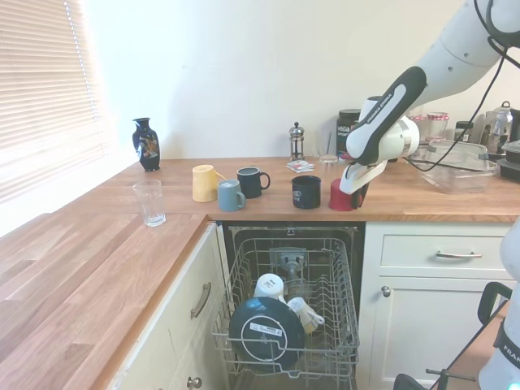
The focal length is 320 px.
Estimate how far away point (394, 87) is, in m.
0.65
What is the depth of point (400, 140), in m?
0.76
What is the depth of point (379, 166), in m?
0.98
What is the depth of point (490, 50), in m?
0.53
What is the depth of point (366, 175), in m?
0.94
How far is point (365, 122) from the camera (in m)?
0.73
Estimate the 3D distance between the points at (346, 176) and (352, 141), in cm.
14.2
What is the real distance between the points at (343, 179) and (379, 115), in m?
0.25
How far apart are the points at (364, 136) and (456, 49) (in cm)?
23.7
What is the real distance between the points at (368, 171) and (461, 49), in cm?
43.0
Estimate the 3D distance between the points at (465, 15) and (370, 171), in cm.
47.3
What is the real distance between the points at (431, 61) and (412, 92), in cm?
6.0
